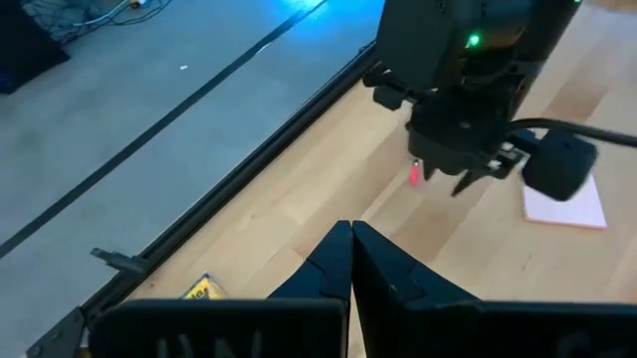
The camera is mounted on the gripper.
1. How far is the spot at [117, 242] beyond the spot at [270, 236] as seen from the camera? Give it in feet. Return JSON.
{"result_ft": 3.1}
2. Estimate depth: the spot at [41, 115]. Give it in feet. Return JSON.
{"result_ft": 6.1}
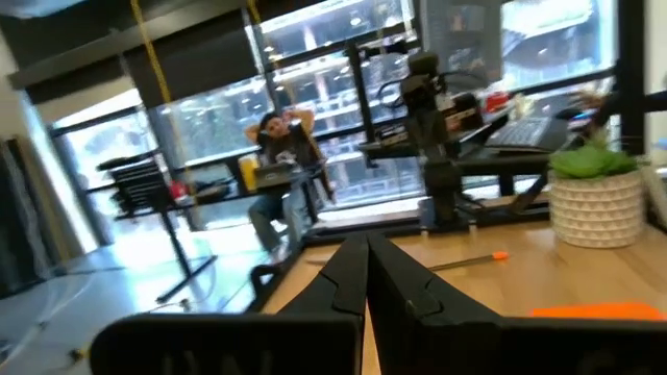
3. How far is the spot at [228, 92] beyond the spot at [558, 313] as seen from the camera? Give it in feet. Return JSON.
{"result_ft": 10.7}
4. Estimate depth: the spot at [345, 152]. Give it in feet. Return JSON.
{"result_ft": 12.0}
